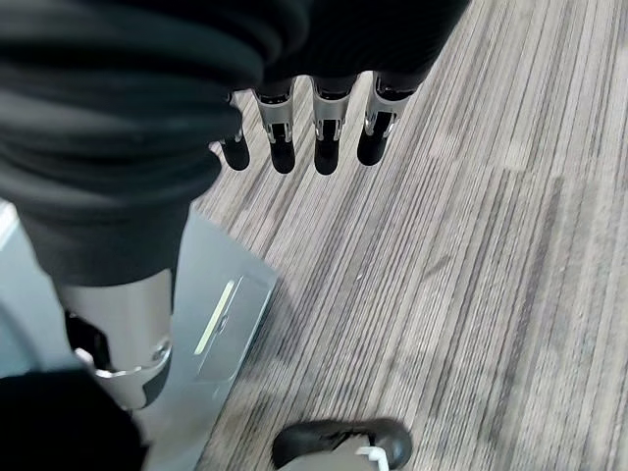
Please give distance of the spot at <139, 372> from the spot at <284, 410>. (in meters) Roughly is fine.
0.39 m
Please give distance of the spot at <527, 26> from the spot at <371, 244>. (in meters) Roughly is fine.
0.51 m
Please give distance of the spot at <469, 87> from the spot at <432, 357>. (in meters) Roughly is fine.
0.47 m
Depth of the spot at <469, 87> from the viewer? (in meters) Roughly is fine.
0.54 m
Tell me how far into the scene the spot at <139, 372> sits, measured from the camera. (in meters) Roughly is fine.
0.07 m
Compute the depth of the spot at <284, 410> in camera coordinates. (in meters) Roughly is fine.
0.42 m
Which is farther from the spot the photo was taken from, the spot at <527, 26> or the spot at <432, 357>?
the spot at <527, 26>
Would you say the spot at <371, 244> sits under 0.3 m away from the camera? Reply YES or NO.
NO
